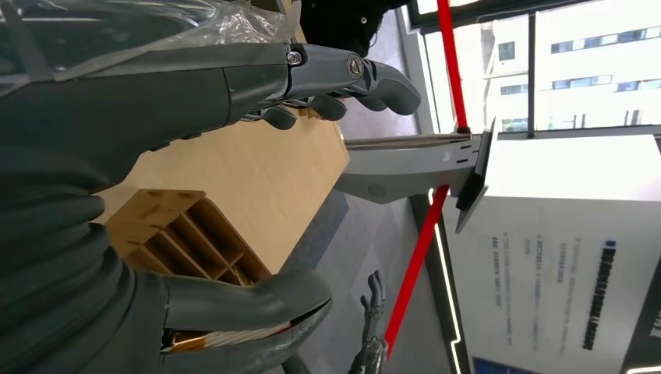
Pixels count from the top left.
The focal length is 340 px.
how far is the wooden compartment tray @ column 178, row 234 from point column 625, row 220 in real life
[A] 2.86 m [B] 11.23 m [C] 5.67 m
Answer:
A
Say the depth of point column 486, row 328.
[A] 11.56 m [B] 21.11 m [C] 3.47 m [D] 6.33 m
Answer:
C
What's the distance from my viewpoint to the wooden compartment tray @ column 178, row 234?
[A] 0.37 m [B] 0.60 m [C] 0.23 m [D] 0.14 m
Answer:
A
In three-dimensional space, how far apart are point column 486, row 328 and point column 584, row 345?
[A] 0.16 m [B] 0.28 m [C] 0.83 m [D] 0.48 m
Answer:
C
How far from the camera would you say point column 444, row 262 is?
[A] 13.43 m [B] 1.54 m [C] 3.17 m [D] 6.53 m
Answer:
C
